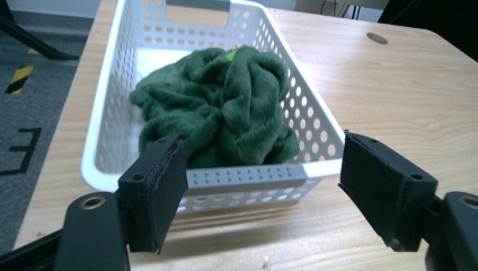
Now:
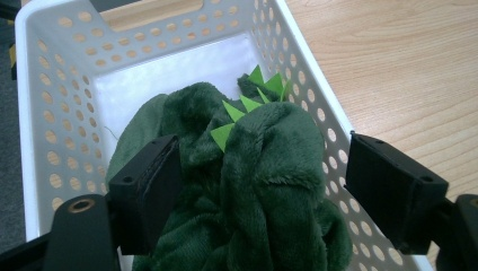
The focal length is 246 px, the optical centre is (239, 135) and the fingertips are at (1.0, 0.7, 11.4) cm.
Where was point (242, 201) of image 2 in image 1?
[240, 72]
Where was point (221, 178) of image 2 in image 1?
[229, 68]
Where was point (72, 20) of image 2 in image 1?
[150, 2]
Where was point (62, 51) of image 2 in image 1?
[133, 18]
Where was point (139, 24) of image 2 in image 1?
[184, 23]
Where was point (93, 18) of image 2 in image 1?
[161, 6]
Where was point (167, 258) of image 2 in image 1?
[172, 122]
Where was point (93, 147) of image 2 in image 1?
[129, 82]
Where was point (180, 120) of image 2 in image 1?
[202, 59]
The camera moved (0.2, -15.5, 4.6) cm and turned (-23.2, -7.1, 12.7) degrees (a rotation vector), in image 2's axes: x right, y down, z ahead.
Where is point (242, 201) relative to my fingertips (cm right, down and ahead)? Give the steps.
Same point in image 1: (240, 72)
Lens distortion: small
With the camera's turn undone = (240, 72) rotated by (23.2, 7.1, -12.7) degrees = (245, -56)
Disparity in y = -56 - 201 = -257 px
Pixels from centre = -56 - 135 = -191 px
Depth = (focal length · move down - pixels from centre · move ahead) / disparity = (246 · (-15.5) - (-191) · 4.6) / (-257) = (-3813 - (-878.6)) / (-257) = -2934.4 / (-257) = 11.4 cm
Right of the camera = (x - centre x) · depth / focal length = (242 - 239) · 11.4 / 246 = 0.1 cm
Down from the camera = (y - centre y) · depth / focal length = (201 - 135) · 11.4 / 246 = 3.1 cm
Offset = (right, down, depth) - fingertips = (0.1, 3.1, 11.4) - (1.0, 0.7, 11.4) = (-0.9, 2.4, 0.0) cm
Would the fingertips close on that exact spot? no
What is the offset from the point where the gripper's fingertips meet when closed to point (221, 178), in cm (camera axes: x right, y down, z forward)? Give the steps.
Same point in image 1: (229, 68)
Lens distortion: small
With the camera's turn undone = (229, 68) rotated by (23.2, 7.1, -12.7) degrees = (230, -58)
Disparity in y = -58 - 178 = -236 px
Pixels from centre = -58 - 135 = -193 px
Depth = (focal length · move down - pixels from centre · move ahead) / disparity = (246 · (-15.5) - (-193) · 4.6) / (-236) = (-3813 - (-887.8)) / (-236) = -2925.2 / (-236) = 12.4 cm
Right of the camera = (x - centre x) · depth / focal length = (221 - 239) · 12.4 / 246 = -0.9 cm
Down from the camera = (y - centre y) · depth / focal length = (178 - 135) · 12.4 / 246 = 2.2 cm
Offset = (right, down, depth) - fingertips = (-0.9, 2.2, 12.4) - (1.0, 0.7, 11.4) = (-1.9, 1.5, 1.0) cm
Would the fingertips close on that exact spot? maybe
